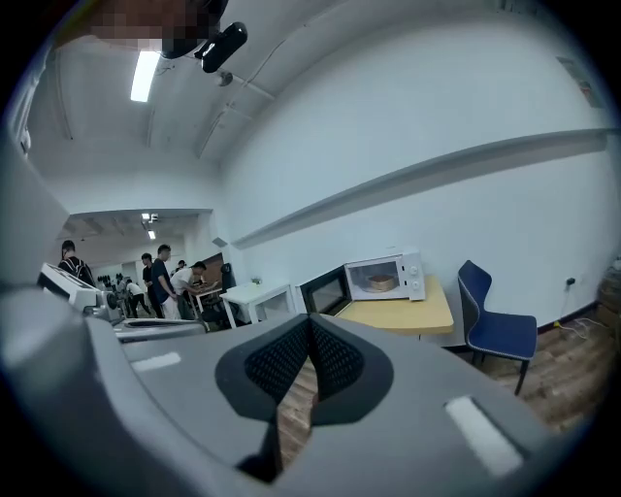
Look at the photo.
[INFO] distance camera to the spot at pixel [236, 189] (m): 2.13
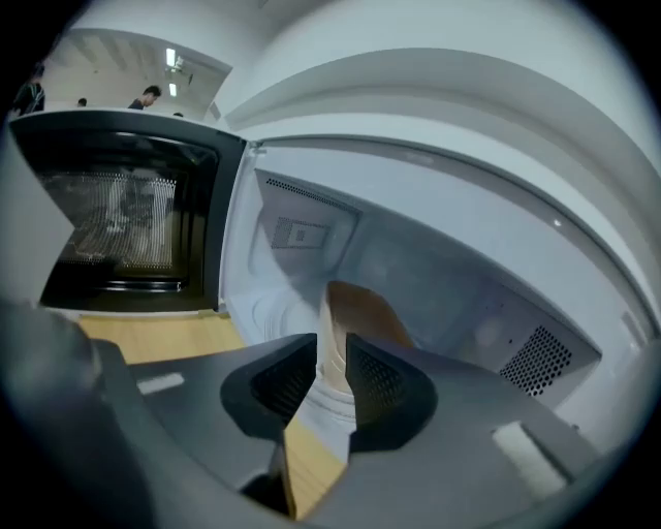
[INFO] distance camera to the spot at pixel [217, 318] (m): 0.21
